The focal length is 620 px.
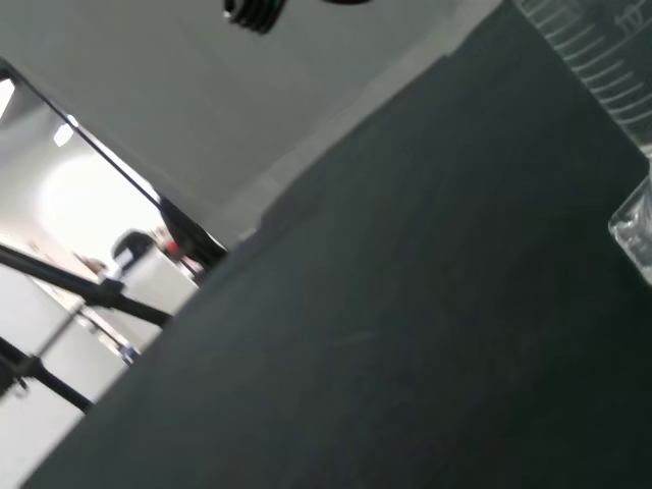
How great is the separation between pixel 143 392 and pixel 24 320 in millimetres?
1835

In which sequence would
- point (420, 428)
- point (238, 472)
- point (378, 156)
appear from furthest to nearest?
point (378, 156) > point (238, 472) > point (420, 428)

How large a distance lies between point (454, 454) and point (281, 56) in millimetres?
1551

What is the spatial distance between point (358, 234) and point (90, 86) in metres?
1.784

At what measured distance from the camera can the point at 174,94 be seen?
1.779m

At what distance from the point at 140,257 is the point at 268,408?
2.554 meters

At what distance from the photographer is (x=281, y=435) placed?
223 millimetres

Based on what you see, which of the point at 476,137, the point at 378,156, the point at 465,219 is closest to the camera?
the point at 465,219

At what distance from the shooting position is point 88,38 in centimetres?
178.5

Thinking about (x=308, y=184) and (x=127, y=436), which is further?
(x=308, y=184)

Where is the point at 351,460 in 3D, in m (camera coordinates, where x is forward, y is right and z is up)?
(0.174, 0.006, -0.060)

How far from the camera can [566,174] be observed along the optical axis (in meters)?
0.216

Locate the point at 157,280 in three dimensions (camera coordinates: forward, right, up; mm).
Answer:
(2579, -708, -146)

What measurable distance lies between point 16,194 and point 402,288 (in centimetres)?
579.6

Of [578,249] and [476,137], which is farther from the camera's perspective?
[476,137]

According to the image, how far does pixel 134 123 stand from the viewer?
1942mm

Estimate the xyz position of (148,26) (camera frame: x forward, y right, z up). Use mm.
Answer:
(1663, -478, 580)

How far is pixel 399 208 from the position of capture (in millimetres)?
346

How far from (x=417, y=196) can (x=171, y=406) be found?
194 mm

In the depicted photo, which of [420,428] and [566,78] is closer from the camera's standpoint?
[420,428]

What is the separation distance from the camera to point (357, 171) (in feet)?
1.806

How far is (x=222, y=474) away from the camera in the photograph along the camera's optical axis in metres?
0.235

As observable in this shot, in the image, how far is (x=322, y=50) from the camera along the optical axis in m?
1.552
